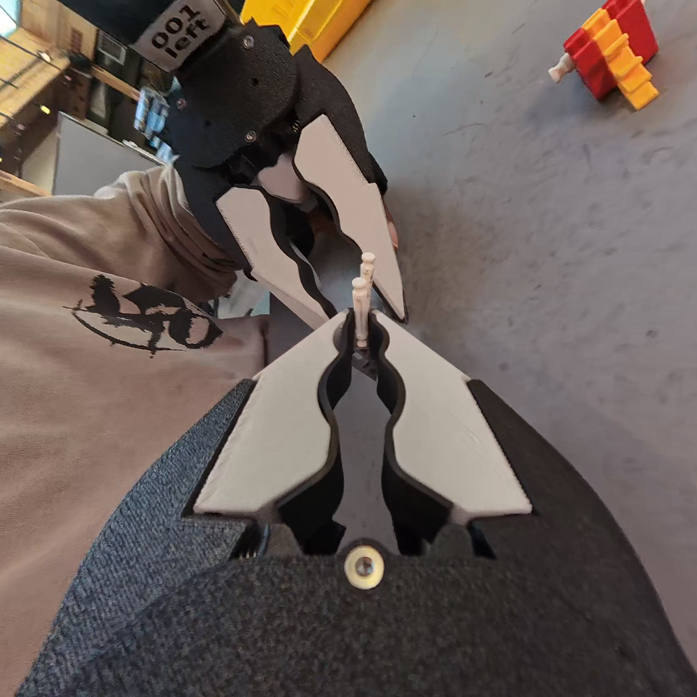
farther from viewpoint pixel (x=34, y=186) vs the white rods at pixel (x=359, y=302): Pixel (x=34, y=186)
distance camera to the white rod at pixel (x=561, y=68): 12.2 cm
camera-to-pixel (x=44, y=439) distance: 22.1 cm
